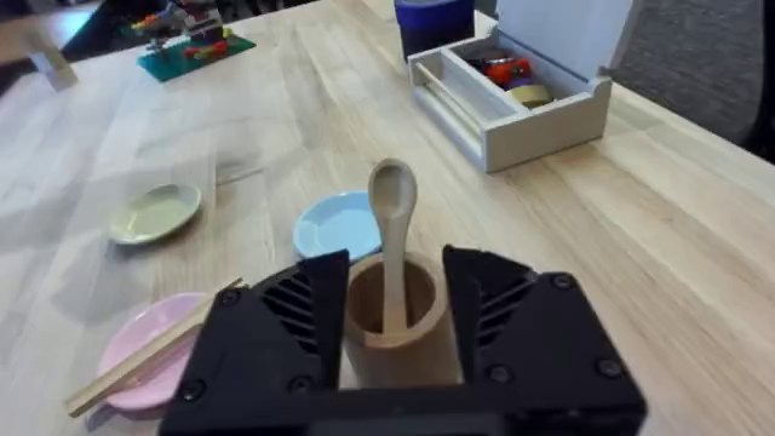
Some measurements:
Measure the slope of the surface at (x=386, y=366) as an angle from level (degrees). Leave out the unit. 83
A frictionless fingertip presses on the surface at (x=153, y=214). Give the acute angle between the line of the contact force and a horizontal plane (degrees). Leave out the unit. 88
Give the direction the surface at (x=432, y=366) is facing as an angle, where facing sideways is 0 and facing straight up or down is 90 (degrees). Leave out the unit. 5
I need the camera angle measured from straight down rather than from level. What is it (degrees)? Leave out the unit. 50
